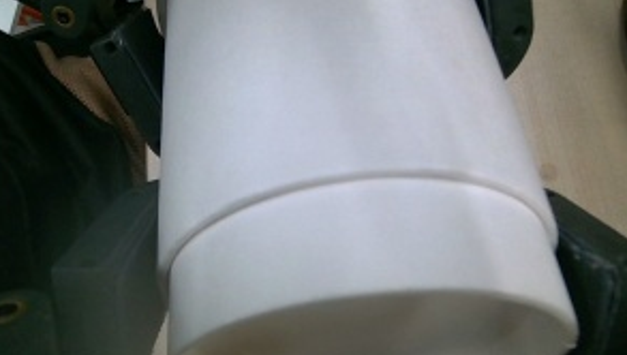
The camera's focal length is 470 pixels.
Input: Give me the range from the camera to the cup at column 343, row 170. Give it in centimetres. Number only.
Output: 5.6
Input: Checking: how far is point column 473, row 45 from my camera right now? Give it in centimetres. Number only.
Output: 7.2
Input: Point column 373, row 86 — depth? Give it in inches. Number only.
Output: 2.4
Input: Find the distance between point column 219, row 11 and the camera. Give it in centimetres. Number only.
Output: 7.1
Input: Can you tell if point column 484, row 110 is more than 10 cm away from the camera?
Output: No
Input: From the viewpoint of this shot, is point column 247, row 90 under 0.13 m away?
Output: Yes
